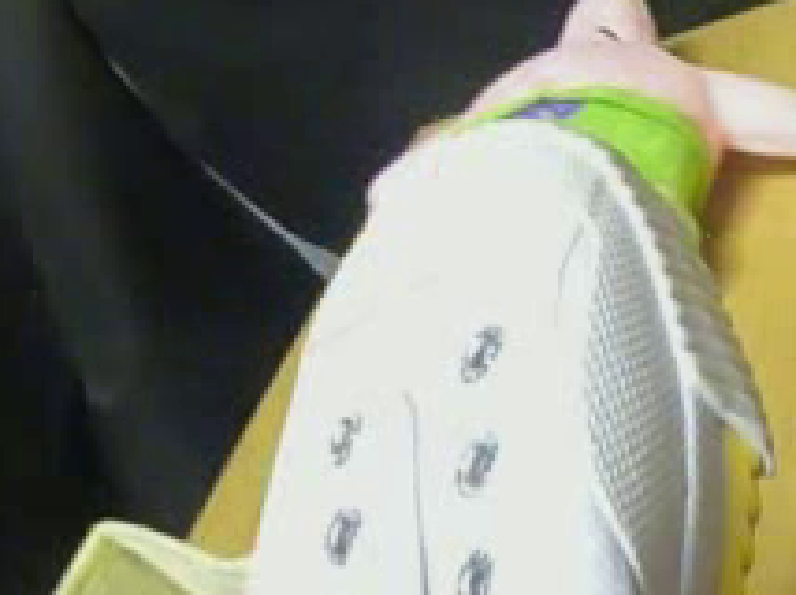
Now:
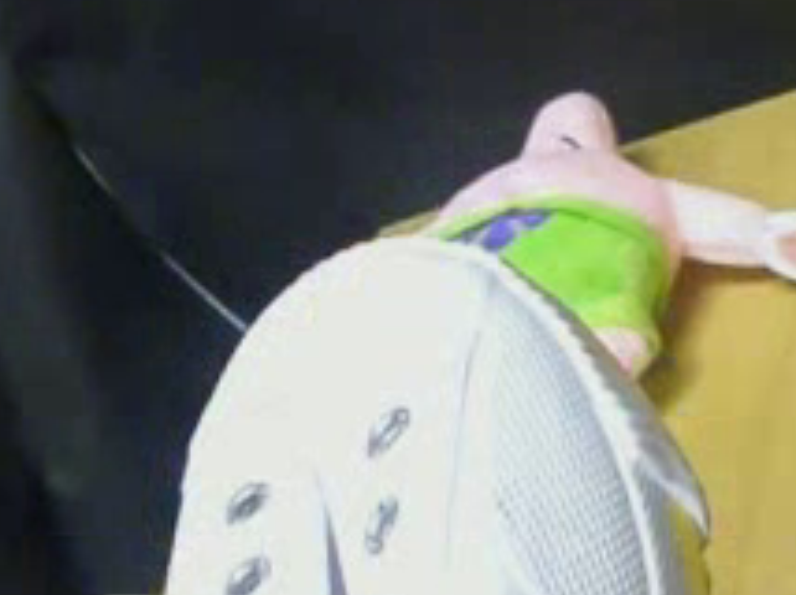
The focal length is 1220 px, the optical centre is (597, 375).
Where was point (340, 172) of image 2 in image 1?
[376, 71]
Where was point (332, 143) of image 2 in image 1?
[367, 42]
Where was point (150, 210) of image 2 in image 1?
[187, 117]
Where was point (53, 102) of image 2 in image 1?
[84, 15]
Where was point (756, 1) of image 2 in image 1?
out of view
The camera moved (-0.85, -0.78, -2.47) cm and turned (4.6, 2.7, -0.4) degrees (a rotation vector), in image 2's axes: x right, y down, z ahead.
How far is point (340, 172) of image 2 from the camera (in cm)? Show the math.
Match in image 1: (376, 71)
Lens distortion: too large to triangulate
Depth ≈ 105.3 cm
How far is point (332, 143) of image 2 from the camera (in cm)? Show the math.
Match in image 1: (367, 42)
Lens distortion: too large to triangulate
Depth ≈ 103.2 cm
